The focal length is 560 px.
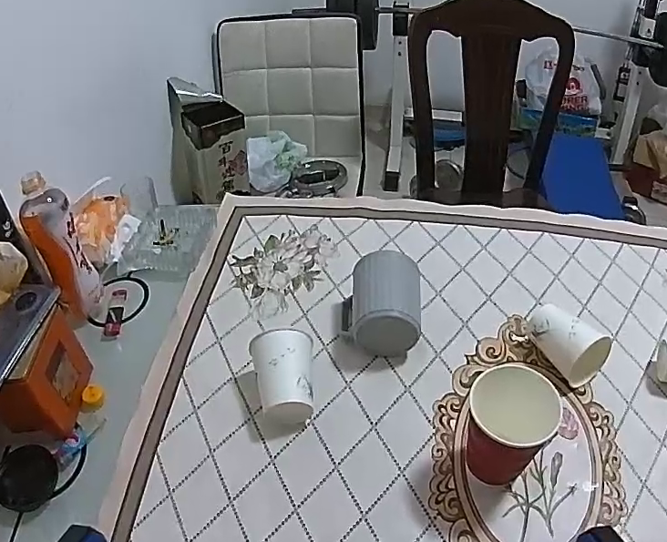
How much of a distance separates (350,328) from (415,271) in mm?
108

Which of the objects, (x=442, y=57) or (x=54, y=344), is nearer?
(x=54, y=344)

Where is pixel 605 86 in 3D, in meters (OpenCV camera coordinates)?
(1.258, -0.917, 2.323)

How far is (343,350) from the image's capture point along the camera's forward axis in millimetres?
678

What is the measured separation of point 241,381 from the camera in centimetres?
65.0

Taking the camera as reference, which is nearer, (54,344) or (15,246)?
(54,344)

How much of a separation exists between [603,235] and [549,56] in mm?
1592

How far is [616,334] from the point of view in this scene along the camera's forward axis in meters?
0.678

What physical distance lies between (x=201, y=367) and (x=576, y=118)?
1.991 metres

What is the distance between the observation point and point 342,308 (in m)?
0.724

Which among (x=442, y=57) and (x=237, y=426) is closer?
(x=237, y=426)

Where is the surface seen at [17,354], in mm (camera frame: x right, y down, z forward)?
(-342, 79, 532)

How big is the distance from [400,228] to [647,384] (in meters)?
0.426

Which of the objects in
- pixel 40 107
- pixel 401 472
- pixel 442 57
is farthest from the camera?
pixel 442 57

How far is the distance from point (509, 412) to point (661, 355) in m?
0.284

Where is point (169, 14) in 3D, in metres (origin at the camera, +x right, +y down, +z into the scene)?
(-0.381, -0.622, 1.191)

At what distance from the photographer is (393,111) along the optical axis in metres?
2.500

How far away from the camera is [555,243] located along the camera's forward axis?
817 millimetres

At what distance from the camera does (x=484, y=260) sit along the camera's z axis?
791 millimetres

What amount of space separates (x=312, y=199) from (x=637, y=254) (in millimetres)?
534

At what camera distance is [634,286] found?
74.6 cm

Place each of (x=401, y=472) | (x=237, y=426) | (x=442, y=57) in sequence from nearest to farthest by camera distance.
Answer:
(x=401, y=472) → (x=237, y=426) → (x=442, y=57)

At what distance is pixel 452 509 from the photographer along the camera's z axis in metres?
0.514
